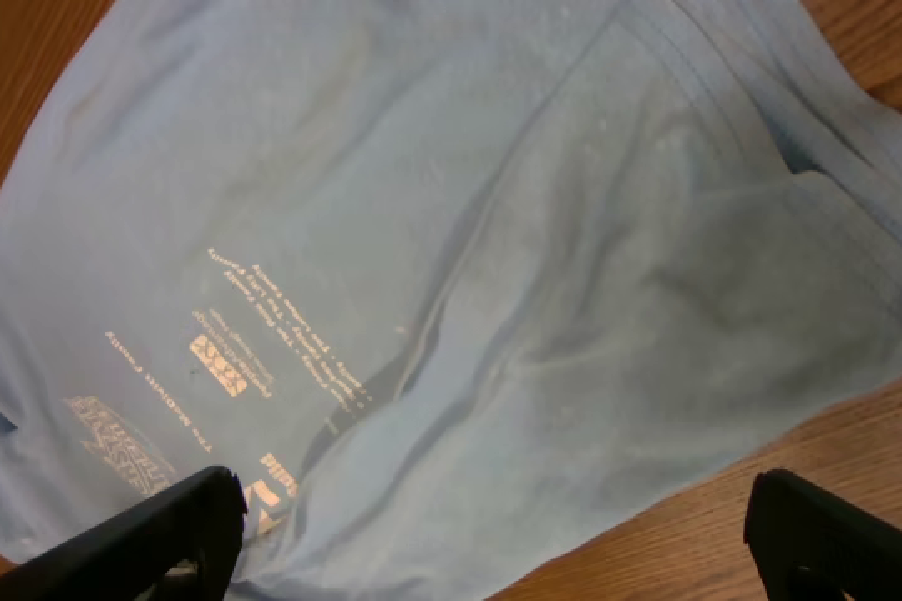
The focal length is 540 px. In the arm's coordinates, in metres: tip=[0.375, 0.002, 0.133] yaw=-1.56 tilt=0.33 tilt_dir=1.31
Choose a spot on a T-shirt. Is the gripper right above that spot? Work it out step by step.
T-shirt: pixel (445, 259)
Going straight down, the gripper lands at: (607, 274)
Offset right in the image ≈ -0.073 m
Offset up in the image ≈ 0.000 m
Image right, in the arm's axes = (cos(yaw), sin(yaw)) = (cos(-1.56), sin(-1.56)) = (0.011, -1.000)
Image up, in the arm's axes = (-sin(yaw), cos(yaw)) = (1.000, 0.011)
Move = offset right × image right + offset up × image up = -0.073 × (0.011, -1.000) + 0.000 × (1.000, 0.011) = (-0.001, 0.073) m
New position = tip + move = (0.375, 0.002) + (-0.001, 0.073) = (0.374, 0.075) m
Distance to move = √((-0.001)² + 0.073²) = 0.073 m
Lined up (within 0.02 m)? 0.073 ≥ 0.02, so no
